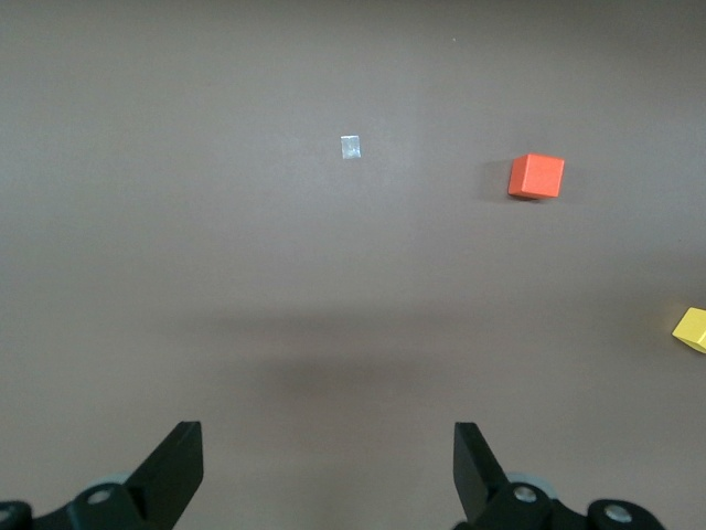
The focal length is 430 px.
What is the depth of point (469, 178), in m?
0.588
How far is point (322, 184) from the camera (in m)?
0.580
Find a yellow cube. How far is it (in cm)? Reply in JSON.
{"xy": [690, 330], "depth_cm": 60.6}
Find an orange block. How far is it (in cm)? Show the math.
Position in the image: (535, 177)
Edge pixels: (512, 172), (561, 180)
Span in pixels = sqrt((561 - 512)**2 + (180 - 172)**2) = 50 px
True span ~ 6.1 cm
Depth = focal length * true span / span in pixels = 430 * 6.1 / 50 = 52.5 cm
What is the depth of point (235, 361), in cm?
60.7
